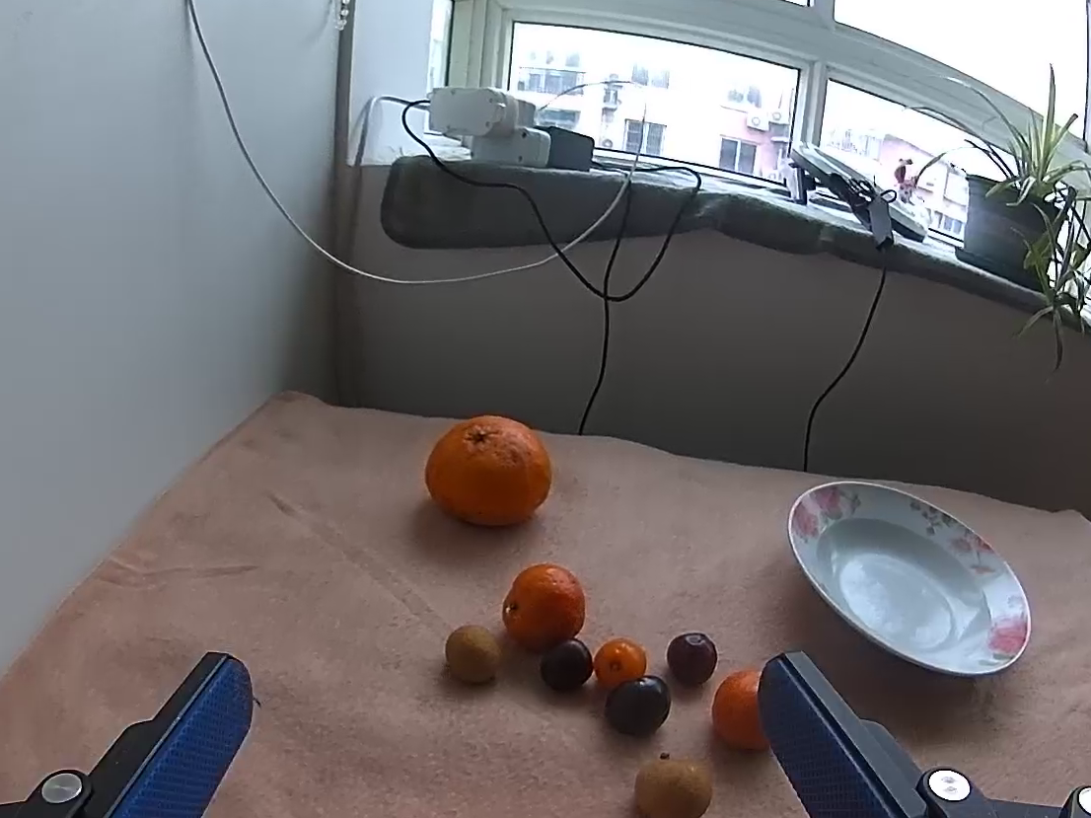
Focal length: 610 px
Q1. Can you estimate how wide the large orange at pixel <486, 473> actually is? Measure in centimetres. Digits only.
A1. 7.3

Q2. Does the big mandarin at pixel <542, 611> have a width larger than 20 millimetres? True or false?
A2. True

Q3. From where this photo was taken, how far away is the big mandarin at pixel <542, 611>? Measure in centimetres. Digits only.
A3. 26.9

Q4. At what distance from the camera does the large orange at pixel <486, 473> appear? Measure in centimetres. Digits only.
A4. 33.8

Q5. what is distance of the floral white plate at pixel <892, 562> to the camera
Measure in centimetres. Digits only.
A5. 34.2

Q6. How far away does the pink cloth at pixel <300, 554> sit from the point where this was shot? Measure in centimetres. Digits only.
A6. 32.5

